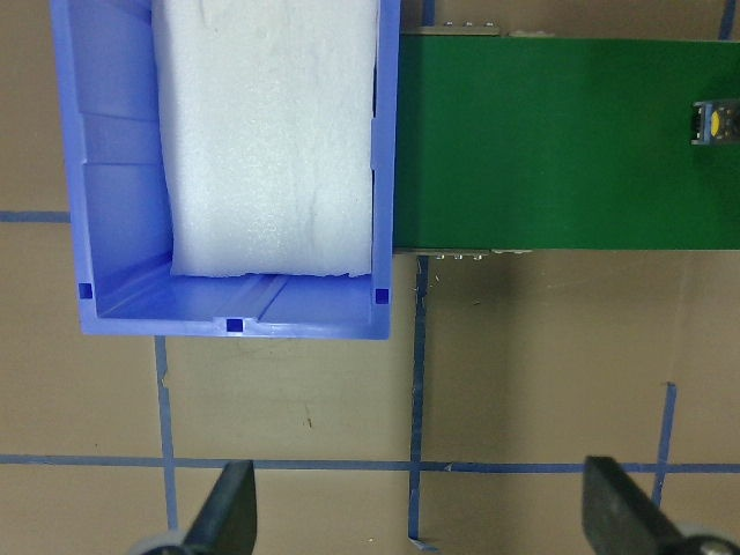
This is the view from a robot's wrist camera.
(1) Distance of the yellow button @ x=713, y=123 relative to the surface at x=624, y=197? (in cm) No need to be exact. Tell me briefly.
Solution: The distance is about 8 cm.
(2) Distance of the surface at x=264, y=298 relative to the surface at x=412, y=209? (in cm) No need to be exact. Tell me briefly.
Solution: Looks like 13 cm.
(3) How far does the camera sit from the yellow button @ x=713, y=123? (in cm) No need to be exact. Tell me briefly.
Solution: 37 cm or so.
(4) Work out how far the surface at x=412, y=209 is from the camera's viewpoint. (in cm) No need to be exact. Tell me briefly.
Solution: Estimated at 40 cm.
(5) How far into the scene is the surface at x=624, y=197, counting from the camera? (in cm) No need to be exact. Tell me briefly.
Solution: The camera is 40 cm from the surface at x=624, y=197.
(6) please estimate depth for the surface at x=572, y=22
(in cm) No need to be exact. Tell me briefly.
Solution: Around 44 cm.
